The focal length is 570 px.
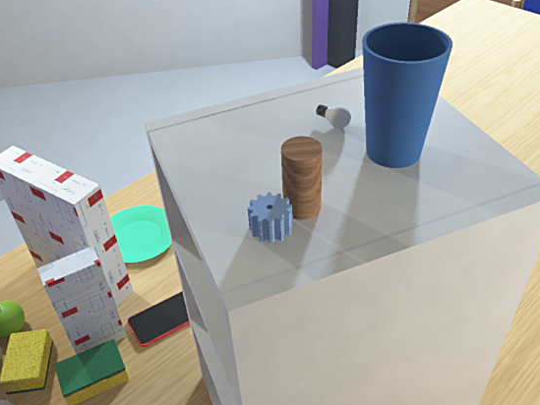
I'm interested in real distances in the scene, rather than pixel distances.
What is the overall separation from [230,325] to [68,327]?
1.921ft

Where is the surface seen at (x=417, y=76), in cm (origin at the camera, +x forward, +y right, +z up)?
(46.1, 11.8, 10.1)

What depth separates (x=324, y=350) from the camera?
1.664 ft

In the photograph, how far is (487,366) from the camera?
67.2 centimetres

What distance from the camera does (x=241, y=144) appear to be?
57.6cm

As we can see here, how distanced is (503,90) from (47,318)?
1261 millimetres

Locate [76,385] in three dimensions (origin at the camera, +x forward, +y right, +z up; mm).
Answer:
(901, -306, -290)

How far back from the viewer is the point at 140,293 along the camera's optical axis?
108.2 centimetres

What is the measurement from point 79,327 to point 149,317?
133mm

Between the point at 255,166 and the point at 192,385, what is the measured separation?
522 millimetres

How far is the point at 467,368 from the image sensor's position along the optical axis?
65.4 cm

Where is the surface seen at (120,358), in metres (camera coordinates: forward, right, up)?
(0.936, -0.245, -0.255)

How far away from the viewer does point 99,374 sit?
0.915m

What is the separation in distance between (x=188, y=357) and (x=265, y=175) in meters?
0.541

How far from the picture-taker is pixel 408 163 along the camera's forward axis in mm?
534

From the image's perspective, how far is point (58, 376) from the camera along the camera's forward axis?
0.915 m

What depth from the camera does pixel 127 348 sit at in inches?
39.06
